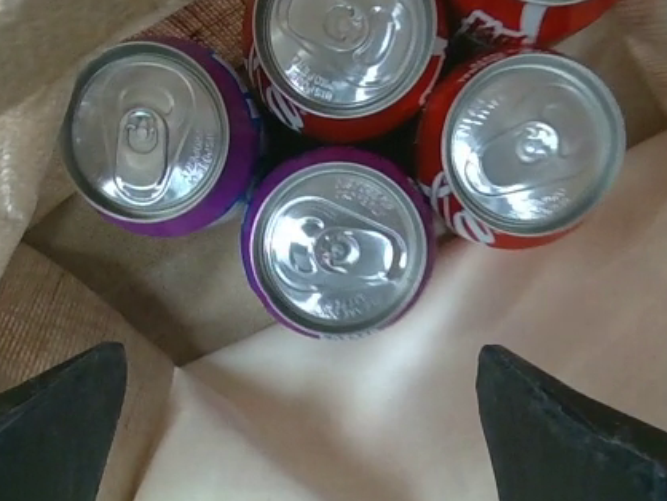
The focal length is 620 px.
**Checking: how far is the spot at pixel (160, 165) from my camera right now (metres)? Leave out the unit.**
0.186

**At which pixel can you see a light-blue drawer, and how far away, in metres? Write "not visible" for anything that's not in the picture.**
not visible

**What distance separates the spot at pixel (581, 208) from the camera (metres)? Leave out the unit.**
0.189

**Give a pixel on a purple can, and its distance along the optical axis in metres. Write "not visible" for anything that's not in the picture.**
(339, 243), 0.190 m

